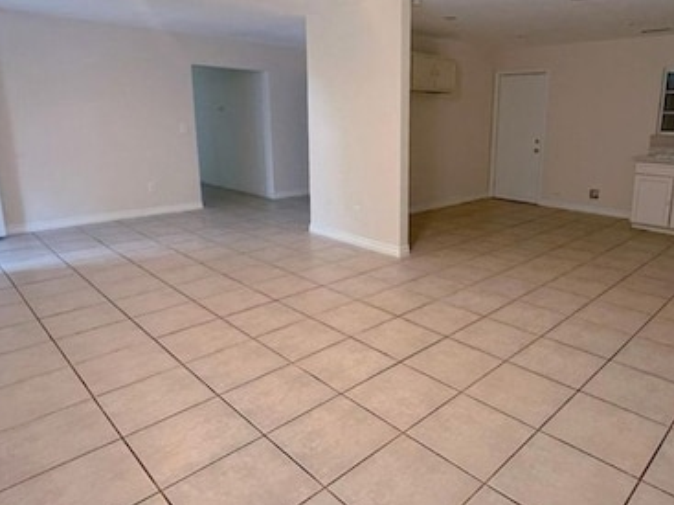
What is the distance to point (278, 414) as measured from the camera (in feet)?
7.59

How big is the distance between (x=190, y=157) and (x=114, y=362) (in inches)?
169

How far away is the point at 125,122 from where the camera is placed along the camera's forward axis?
20.0 feet

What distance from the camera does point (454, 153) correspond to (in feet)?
21.2

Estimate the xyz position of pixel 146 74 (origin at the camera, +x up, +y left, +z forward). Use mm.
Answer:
(2248, 2291, 6095)

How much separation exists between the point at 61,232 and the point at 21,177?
0.70 meters

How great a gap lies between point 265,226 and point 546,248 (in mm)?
3244

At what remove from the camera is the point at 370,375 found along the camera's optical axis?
8.36ft

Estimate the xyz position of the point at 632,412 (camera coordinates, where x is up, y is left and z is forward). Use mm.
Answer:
(-755, -1412, 2077)

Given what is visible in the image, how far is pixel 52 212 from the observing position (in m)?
5.89

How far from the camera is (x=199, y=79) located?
841cm

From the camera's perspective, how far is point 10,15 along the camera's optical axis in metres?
5.19

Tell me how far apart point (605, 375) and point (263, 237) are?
12.4ft

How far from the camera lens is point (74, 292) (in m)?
3.95

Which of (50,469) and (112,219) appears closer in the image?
(50,469)

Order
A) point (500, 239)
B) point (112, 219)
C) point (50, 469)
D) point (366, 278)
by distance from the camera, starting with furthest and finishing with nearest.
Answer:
point (112, 219)
point (500, 239)
point (366, 278)
point (50, 469)

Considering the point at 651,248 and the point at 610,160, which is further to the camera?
the point at 610,160

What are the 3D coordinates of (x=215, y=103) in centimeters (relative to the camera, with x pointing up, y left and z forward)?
(259, 198, 825)

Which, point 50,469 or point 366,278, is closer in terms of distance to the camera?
point 50,469

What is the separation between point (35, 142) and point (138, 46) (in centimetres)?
159

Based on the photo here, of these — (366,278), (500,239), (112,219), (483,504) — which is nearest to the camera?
(483,504)

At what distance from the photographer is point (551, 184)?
628 cm

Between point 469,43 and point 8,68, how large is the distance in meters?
5.34
